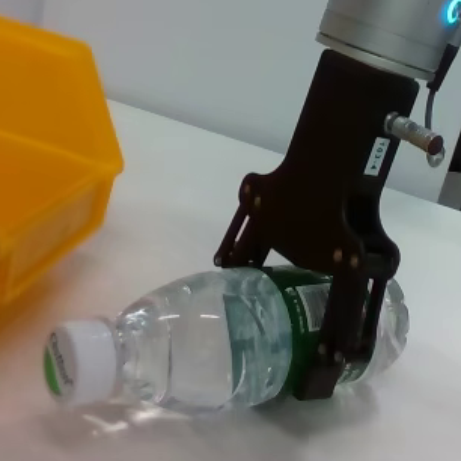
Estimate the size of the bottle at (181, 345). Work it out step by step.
Actual size ≈ 11.7 cm
Edges: (45, 364), (319, 326)
Size in the image = √((319 - 45)² + (364 - 326)²) = 277 px
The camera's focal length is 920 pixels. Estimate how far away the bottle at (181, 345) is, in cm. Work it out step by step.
Depth = focal length · actual size / size in the image = 920 · 11.7 / 277 = 38.9 cm
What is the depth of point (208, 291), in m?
0.391
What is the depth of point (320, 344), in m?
0.402
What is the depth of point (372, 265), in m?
0.392
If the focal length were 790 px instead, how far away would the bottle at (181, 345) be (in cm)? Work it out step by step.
Depth = focal length · actual size / size in the image = 790 · 11.7 / 277 = 33.4 cm
